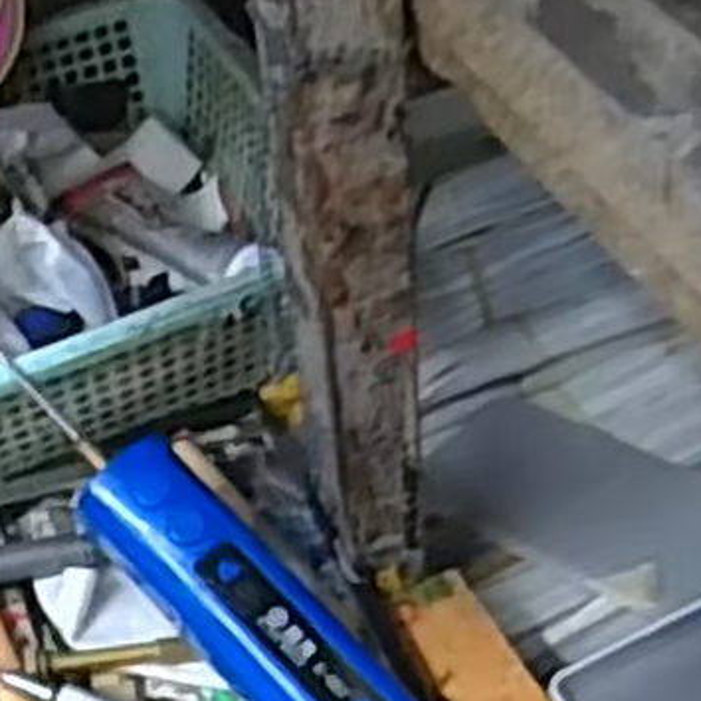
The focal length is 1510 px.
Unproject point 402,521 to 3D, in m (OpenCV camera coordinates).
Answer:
(0.017, 0.057, 0.498)

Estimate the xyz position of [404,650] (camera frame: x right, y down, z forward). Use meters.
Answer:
(0.018, 0.096, 0.478)

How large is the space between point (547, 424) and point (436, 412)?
0.158ft

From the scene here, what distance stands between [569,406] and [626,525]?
0.097 meters

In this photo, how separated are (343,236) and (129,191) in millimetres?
216

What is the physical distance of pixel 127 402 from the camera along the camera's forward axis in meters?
0.528

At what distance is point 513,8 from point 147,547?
19.4cm

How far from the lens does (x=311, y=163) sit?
0.391 meters

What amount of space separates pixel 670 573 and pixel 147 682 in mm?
209

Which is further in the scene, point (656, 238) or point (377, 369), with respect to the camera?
point (377, 369)

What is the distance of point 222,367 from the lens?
54.3 cm

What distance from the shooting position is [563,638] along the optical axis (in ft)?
1.857

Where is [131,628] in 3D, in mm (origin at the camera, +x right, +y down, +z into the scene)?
(-71, 90, 480)

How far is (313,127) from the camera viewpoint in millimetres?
383

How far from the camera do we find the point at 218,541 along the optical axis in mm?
443

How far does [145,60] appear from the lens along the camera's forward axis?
633mm

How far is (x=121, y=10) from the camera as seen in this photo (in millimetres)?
624

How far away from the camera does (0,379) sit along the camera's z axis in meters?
0.483

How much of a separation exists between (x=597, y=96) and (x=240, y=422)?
0.266 meters
